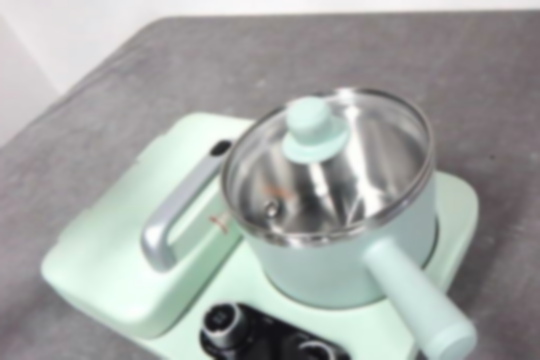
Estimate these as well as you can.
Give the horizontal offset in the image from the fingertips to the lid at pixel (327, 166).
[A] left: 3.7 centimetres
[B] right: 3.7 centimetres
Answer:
B
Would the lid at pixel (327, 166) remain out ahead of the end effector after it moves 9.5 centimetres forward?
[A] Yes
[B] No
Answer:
A
